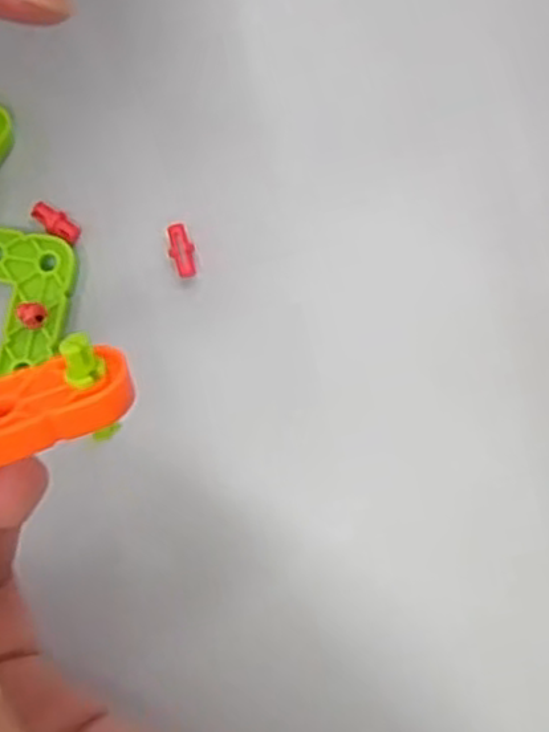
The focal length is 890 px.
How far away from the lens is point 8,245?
208 mm

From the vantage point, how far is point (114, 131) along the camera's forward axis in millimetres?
216

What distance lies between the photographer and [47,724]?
157 mm

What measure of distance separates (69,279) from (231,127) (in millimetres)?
54

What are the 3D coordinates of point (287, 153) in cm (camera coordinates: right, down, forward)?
(0.3, -5.2, 21.3)

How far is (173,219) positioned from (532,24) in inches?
4.06

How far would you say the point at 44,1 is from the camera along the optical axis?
0.132 m

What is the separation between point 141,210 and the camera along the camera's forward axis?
0.696 ft

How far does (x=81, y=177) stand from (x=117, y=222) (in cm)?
1.5

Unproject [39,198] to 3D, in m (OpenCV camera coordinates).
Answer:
(-0.057, -0.041, 0.213)

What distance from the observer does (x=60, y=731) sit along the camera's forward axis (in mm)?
157

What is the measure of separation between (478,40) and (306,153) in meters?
0.053

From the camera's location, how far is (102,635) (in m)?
0.201

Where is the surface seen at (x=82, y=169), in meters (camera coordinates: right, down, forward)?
(-0.047, -0.048, 0.214)

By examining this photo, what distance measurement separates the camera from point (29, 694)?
6.25 inches

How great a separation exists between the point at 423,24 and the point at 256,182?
60mm

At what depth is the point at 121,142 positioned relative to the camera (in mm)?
216
